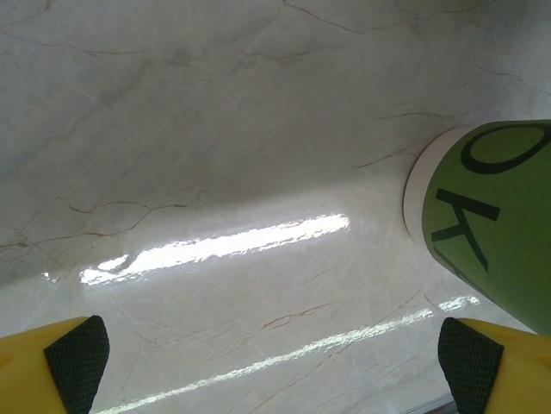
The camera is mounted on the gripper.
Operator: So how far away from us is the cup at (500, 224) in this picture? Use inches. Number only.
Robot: 4.1
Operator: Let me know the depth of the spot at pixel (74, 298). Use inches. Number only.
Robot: 4.6
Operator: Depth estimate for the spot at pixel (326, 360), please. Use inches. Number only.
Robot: 6.5
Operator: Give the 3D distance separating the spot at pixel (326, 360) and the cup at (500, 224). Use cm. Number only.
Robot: 10.3
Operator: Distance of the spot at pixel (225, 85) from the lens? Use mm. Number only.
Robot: 111
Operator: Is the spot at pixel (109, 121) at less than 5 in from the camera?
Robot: Yes.
